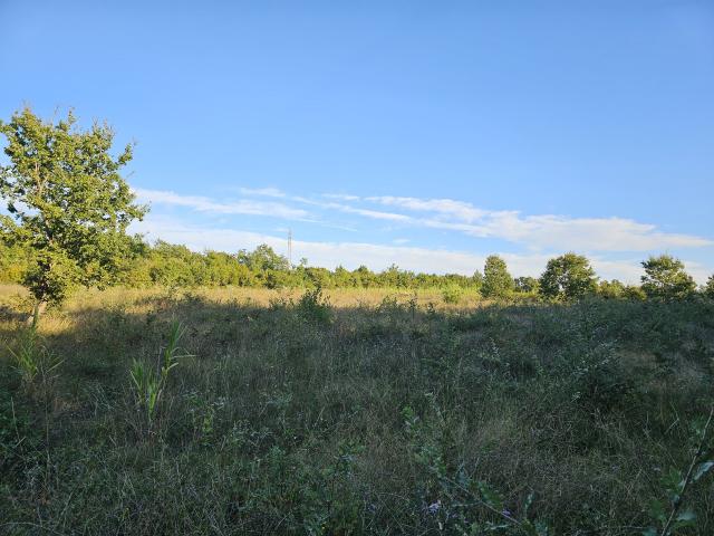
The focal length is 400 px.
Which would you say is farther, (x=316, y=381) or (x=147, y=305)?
(x=147, y=305)

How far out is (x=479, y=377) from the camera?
14.9 feet

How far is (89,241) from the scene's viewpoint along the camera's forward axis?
319 inches

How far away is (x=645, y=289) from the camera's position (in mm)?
19344

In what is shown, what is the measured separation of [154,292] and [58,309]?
405cm

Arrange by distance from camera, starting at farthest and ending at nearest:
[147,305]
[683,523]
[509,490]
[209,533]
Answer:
[147,305] → [509,490] → [209,533] → [683,523]

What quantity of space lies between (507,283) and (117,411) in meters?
27.2

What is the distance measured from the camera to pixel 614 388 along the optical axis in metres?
3.98

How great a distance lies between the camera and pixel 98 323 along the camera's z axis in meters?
7.37

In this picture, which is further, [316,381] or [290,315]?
[290,315]

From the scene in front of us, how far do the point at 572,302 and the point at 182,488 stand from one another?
13.9 m

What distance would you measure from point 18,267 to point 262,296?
55.8ft

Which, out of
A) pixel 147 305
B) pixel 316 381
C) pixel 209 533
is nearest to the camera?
pixel 209 533

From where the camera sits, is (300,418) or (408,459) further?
(300,418)

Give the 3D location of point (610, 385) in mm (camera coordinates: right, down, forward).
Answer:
(2513, 1165, 3939)

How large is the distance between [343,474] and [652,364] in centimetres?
531

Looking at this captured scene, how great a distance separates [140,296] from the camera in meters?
11.5

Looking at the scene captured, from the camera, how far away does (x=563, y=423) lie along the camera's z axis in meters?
3.57

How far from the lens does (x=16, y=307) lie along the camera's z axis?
27.5ft

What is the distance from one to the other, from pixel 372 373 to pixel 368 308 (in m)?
5.19

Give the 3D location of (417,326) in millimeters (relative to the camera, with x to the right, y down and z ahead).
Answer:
(1174, 1131, 7684)

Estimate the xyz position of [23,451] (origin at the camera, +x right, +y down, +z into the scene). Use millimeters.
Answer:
(-2606, 1436, 3113)

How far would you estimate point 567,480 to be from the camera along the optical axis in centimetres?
256
